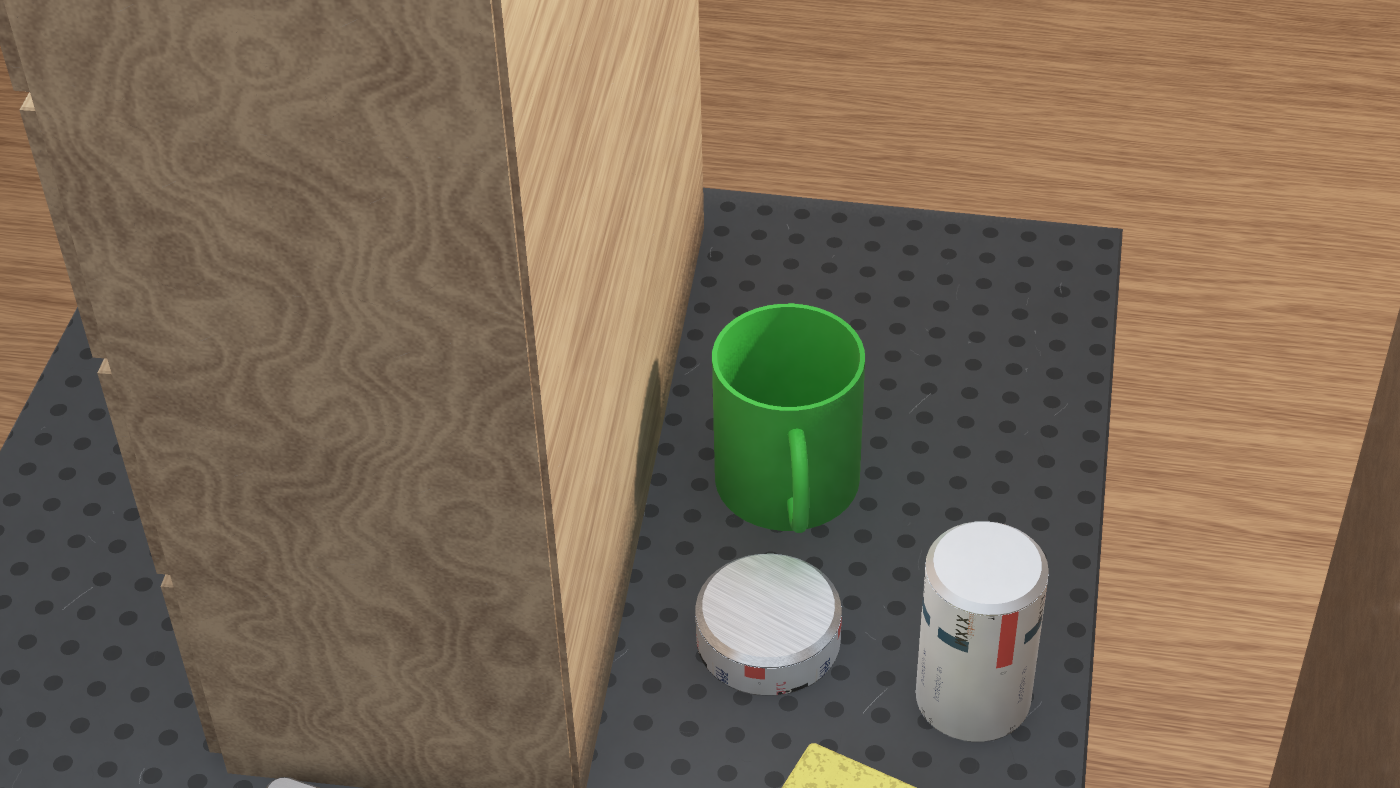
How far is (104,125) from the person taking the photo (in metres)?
0.943

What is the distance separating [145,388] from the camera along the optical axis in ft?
3.466

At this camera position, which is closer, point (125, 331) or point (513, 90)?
point (513, 90)

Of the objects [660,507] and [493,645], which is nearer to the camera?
[493,645]

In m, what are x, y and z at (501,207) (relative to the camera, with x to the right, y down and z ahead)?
(-0.083, -0.078, 0.944)

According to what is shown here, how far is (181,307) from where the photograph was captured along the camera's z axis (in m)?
1.014

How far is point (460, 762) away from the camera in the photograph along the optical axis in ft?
4.065

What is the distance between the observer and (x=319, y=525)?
111.0 cm

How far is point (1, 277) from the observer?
262.2 centimetres

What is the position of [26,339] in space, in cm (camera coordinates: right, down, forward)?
(-75.9, -6.1, 254.8)

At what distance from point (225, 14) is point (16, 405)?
1686mm

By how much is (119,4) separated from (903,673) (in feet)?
2.078

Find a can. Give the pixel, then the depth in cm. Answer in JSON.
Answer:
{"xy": [768, 624], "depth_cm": 130.2}

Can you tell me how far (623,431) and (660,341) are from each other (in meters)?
0.139

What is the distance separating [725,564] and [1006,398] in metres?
0.249

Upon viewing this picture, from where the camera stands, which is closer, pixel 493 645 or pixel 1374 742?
pixel 493 645

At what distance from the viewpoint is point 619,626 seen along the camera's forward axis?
1.345m

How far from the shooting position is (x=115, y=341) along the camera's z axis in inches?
40.80
